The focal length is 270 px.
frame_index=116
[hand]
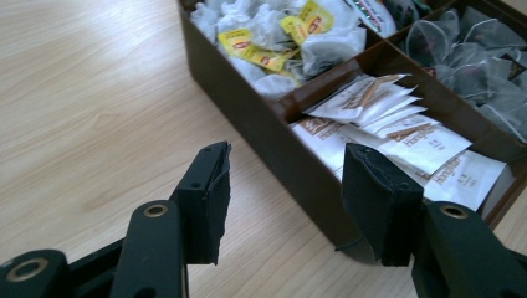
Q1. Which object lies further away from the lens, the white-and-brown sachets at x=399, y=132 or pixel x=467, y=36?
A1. pixel x=467, y=36

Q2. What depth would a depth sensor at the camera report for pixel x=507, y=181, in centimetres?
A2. 17.5

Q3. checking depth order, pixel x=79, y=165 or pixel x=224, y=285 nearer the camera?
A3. pixel x=224, y=285

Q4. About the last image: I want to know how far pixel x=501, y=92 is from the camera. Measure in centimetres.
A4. 20.4

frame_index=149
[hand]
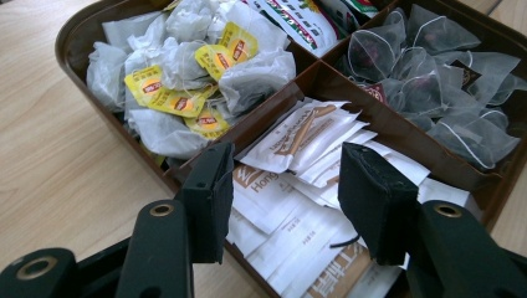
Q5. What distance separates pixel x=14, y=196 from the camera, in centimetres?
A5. 17.3

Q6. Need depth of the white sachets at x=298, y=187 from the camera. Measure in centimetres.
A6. 16.1

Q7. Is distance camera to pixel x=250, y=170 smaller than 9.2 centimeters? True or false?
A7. False

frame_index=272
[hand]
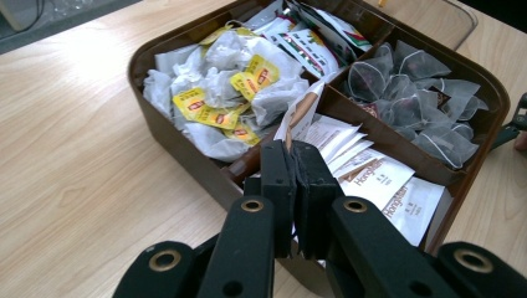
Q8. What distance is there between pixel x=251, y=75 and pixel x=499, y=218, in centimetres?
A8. 26.1

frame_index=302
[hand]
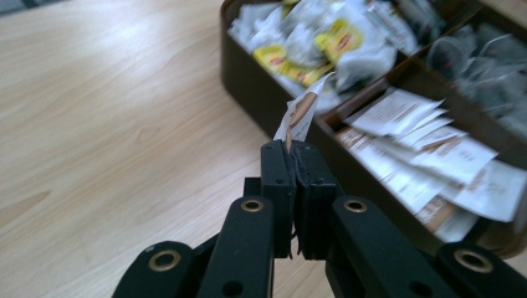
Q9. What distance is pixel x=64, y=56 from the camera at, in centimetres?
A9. 23.9

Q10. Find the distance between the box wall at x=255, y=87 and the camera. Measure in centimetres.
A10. 20.1

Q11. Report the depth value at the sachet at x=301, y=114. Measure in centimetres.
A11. 12.1

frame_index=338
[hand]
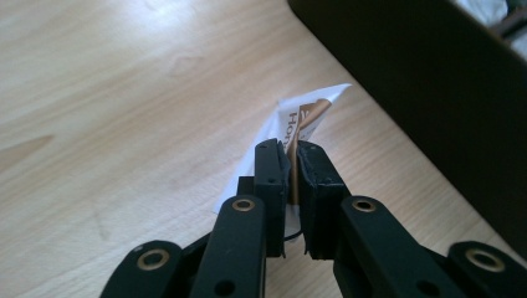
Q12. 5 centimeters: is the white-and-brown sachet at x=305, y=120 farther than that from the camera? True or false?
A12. True

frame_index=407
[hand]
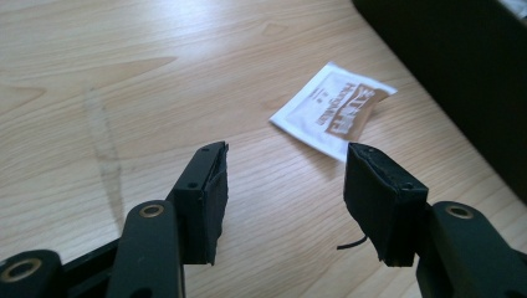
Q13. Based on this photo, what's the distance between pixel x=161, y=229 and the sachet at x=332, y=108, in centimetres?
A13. 12.4

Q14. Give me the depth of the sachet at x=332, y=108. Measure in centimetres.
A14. 15.9

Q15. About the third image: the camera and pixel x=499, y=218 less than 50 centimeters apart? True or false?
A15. True

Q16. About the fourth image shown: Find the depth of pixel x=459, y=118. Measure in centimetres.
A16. 21.8

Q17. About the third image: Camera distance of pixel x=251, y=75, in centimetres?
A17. 24.1

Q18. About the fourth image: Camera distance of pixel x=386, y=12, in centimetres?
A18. 25.8

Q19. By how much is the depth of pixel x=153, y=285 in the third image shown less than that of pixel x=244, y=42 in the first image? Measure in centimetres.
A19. 16.3

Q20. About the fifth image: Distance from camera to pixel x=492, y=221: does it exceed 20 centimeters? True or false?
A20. False

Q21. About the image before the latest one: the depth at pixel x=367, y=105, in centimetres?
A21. 15.1

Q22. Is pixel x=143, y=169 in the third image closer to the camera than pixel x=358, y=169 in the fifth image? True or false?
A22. False

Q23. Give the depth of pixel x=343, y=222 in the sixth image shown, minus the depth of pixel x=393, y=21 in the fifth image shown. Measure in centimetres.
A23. 2.0

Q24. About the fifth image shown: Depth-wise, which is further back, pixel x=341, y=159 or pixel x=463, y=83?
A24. pixel x=341, y=159

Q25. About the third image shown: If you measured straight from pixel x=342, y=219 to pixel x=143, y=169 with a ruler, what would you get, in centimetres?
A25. 20.2

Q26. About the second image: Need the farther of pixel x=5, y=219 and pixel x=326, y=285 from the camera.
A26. pixel x=5, y=219

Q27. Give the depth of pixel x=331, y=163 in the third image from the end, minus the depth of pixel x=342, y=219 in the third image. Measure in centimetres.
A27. 10.6

